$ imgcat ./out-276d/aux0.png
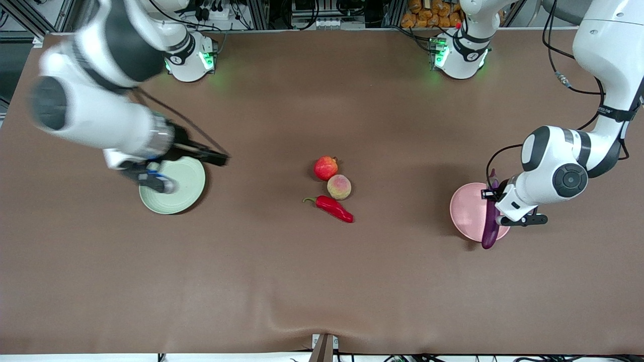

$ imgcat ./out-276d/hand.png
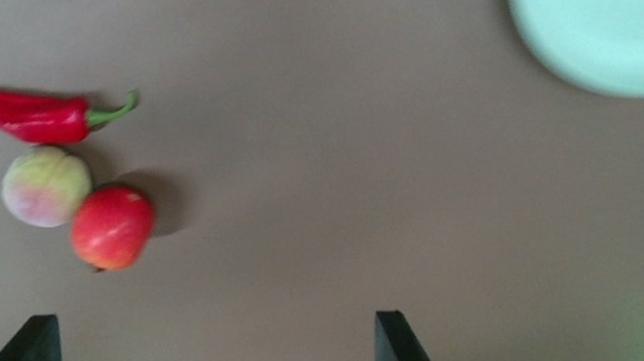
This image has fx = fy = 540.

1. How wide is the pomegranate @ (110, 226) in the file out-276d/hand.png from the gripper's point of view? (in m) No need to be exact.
0.07 m
